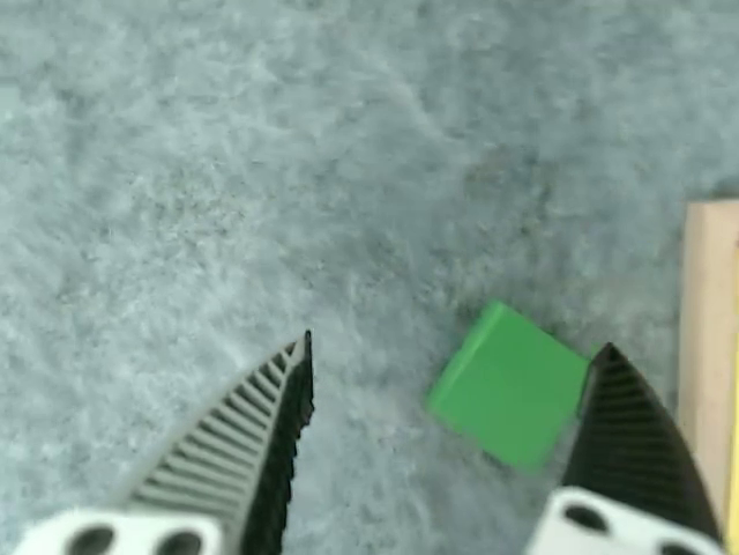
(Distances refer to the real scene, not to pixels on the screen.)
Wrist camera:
point (313, 518) / point (142, 242) distance:
8.6 centimeters
range point (274, 238) to point (237, 305):
1.9 centimeters
point (313, 518) depth (from camera):
14.4 centimeters
point (69, 115) range from camera:
12.5 centimeters
